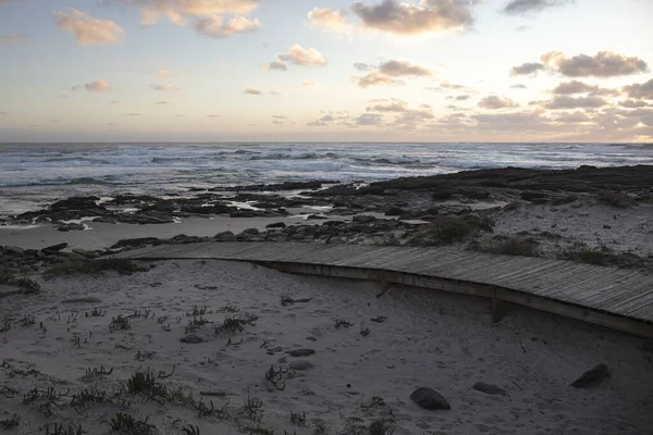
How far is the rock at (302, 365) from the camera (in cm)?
548.0
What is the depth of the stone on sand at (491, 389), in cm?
523.8
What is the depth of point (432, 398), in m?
4.859
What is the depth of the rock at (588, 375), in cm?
535.5
